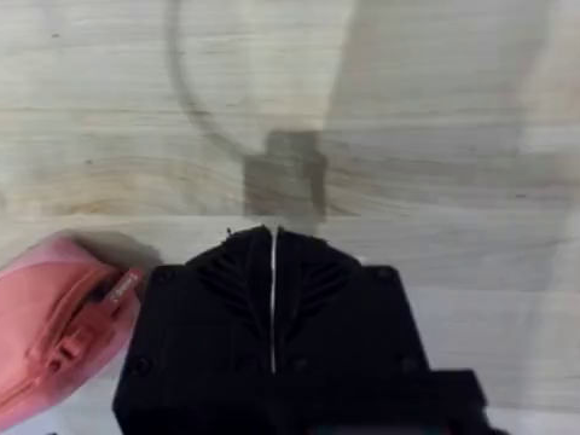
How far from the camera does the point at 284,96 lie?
204 mm

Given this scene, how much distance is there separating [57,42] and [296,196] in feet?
0.45

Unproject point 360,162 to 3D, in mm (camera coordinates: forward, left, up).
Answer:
(216, -34, 27)

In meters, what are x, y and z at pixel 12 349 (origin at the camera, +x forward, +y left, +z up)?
(0.212, 0.136, -0.065)

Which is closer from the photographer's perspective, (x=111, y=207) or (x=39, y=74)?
(x=39, y=74)

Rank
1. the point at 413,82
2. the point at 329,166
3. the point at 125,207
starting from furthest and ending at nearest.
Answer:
1. the point at 125,207
2. the point at 329,166
3. the point at 413,82

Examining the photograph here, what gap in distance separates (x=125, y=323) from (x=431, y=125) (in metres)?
0.19

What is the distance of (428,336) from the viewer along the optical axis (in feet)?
0.87

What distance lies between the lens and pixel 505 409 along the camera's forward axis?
0.28 m

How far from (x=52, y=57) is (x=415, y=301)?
0.23 meters

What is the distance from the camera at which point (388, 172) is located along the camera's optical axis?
0.22 m

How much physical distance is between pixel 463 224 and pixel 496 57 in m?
0.08

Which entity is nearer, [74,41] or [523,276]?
[74,41]

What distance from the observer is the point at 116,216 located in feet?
0.81

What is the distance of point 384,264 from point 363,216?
0.103 ft

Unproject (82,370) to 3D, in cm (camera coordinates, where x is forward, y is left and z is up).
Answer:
(22.3, 10.6, -7.9)

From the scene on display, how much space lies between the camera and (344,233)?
23.7 cm

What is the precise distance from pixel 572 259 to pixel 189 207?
19.9 centimetres

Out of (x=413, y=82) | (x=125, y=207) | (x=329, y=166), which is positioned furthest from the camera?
(x=125, y=207)

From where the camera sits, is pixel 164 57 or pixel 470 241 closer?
pixel 164 57

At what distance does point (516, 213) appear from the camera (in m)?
0.22

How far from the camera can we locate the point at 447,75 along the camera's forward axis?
19.2cm

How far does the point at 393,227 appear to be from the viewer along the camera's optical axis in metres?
0.23
